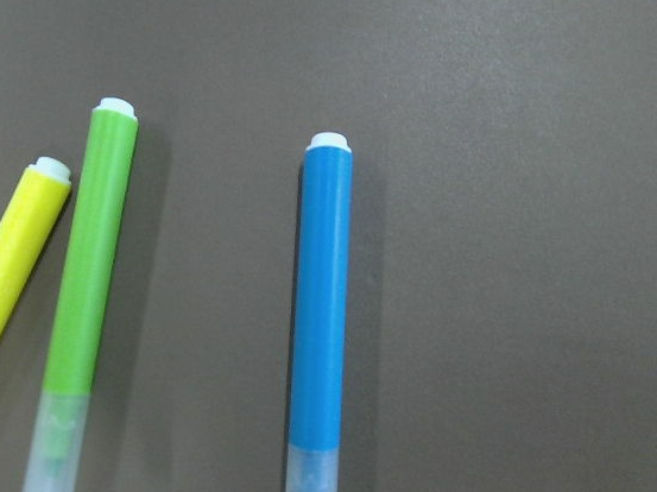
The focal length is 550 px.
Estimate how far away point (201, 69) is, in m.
0.199
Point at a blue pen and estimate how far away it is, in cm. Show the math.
Location: (328, 164)
Edges: (295, 324), (343, 327)
Span in the image = √((343 - 295)² + (327 - 324)²) = 48 px
True span ≈ 1.5 cm
Distance = focal length × true span / span in the image = 550 × 1.5 / 48 = 17.2 cm
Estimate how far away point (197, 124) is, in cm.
19.5
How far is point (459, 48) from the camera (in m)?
0.192
